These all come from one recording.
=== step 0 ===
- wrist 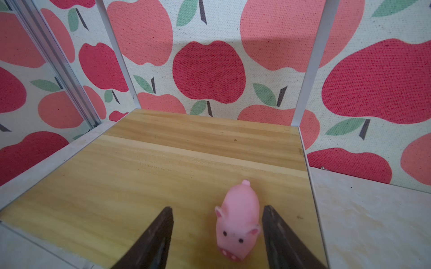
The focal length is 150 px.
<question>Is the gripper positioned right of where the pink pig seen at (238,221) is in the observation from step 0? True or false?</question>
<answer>false</answer>
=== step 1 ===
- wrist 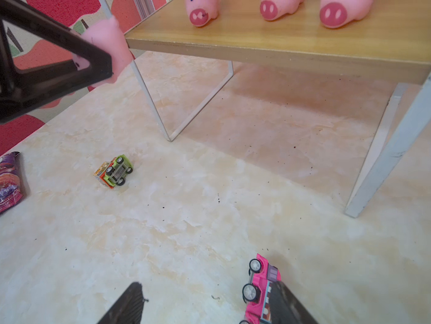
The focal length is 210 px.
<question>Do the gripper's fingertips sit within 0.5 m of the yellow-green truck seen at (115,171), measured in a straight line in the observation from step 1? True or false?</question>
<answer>true</answer>
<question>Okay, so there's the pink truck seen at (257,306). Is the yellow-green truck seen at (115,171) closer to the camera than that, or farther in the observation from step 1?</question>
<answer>farther</answer>
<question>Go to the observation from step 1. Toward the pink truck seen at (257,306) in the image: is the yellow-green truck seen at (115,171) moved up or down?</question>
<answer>down</answer>
